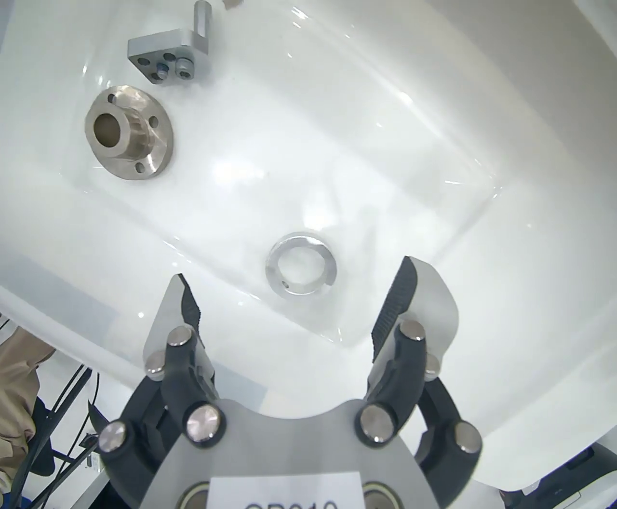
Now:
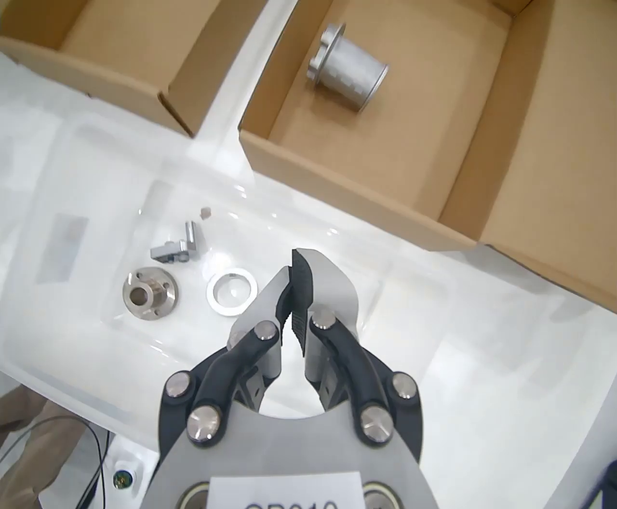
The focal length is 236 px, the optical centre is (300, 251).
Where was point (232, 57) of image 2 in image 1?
out of view
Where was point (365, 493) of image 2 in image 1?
on the gripper
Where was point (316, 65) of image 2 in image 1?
out of view
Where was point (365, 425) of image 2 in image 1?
on the gripper
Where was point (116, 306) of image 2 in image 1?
[81, 150]
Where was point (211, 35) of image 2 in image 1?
out of view
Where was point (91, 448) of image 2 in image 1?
hidden
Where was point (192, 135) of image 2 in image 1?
out of view
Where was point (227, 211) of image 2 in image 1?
[272, 0]
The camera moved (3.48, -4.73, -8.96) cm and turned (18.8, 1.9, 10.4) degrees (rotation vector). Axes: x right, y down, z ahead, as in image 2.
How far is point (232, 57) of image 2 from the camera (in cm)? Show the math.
In image 1: out of view, so can't triangulate
Depth ≈ 22.5 cm
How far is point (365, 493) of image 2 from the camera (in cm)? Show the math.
In image 1: it moves with the camera, so can't triangulate
Depth ≈ 4.8 cm
